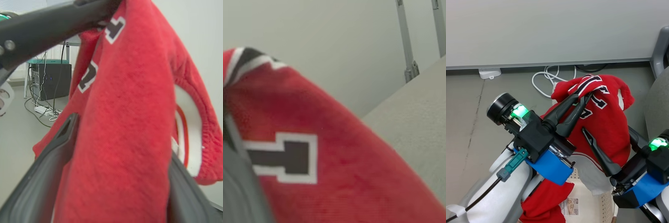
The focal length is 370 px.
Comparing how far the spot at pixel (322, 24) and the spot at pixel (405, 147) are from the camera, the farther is the spot at pixel (322, 24).
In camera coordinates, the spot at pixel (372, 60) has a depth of 4.8 feet.
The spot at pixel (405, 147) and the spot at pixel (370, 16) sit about 2.8 feet from each other.
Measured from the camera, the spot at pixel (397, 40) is 5.3 feet away.
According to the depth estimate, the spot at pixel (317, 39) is 3.8 feet from the camera.
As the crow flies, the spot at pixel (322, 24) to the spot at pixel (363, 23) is 0.8 feet.
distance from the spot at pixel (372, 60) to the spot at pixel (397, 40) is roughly 0.7 feet
